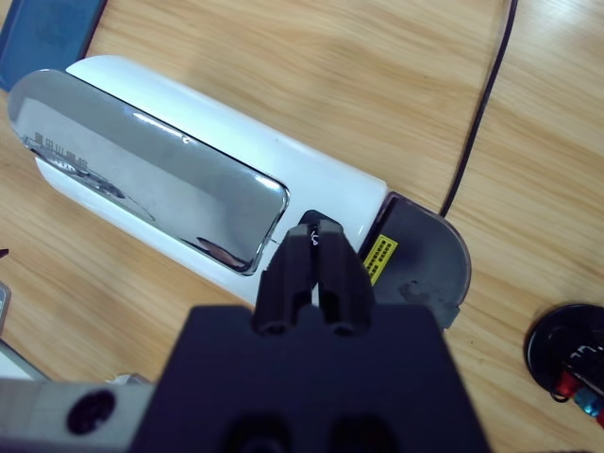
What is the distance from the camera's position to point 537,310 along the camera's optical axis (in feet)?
1.05

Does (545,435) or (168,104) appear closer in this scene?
(168,104)

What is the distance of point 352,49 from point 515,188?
24.8cm

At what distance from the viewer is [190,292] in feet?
1.29

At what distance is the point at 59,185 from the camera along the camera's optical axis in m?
0.17

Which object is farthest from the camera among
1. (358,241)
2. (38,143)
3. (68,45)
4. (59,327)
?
(59,327)

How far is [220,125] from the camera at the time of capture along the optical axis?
147 mm

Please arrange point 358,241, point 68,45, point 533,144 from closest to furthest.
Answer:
point 358,241, point 533,144, point 68,45

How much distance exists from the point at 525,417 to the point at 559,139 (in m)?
0.33

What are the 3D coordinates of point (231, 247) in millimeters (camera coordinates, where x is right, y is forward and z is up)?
(-39, 141, -4)

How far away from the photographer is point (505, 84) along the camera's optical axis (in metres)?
0.31

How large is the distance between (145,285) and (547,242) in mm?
516

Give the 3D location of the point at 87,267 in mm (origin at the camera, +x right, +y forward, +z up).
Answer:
(-335, 418, -42)

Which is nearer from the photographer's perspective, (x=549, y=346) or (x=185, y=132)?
(x=185, y=132)

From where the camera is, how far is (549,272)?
1.031ft

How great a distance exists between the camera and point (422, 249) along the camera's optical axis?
173mm

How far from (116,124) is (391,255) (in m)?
0.17

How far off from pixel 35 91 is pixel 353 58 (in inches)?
12.00

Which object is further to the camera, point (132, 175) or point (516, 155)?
point (516, 155)

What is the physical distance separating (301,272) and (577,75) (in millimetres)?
409

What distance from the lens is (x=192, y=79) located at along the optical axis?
14.48 inches

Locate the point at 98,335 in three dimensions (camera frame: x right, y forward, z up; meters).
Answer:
(-0.322, 0.423, -0.146)

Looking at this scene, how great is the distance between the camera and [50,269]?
42.9 centimetres
